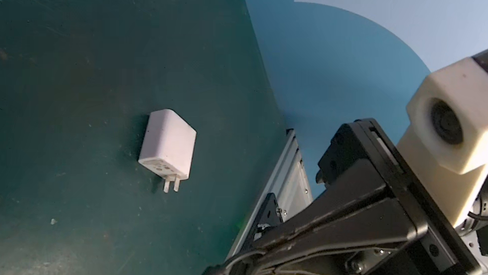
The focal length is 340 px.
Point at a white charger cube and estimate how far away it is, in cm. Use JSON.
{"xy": [164, 154], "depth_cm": 31.0}
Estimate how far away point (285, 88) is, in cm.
68.6
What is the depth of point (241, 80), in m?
0.544
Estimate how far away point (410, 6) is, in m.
0.573
